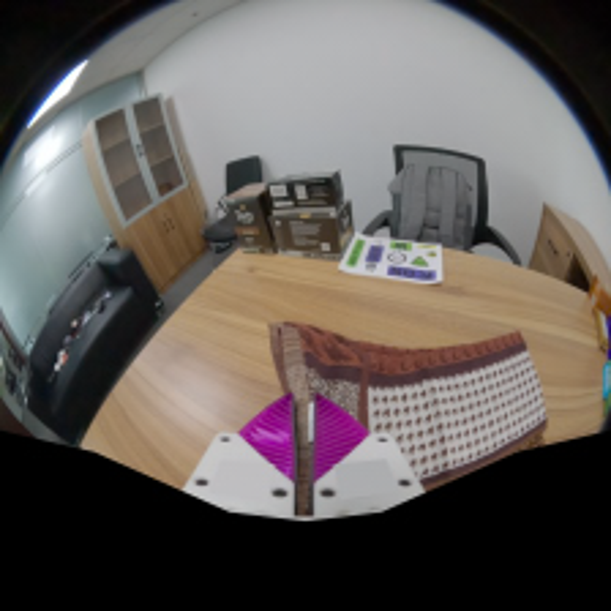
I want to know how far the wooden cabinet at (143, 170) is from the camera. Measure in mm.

Its depth is about 1394 mm.

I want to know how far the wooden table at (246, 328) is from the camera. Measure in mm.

Its depth is about 377 mm.

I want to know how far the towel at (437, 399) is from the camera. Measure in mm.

Its depth is about 221 mm.

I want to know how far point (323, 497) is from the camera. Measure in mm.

Its depth is about 61 mm.

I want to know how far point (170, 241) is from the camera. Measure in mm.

Its depth is about 1875 mm.

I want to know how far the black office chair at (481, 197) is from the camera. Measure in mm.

Its depth is about 684 mm.

